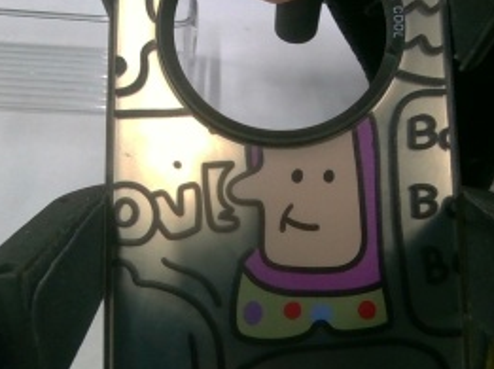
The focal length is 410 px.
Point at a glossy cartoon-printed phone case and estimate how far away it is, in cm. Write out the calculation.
Location: (284, 305)
Edges: (108, 181), (453, 181)
Size in pixels = 453 - 108 = 345 px
Actual size ≈ 7.0 cm
Depth = focal length · actual size / size in pixels = 410 · 7.0 / 345 = 8.3 cm
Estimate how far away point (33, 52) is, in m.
0.349
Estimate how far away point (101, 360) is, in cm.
17.7
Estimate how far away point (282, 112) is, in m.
0.321
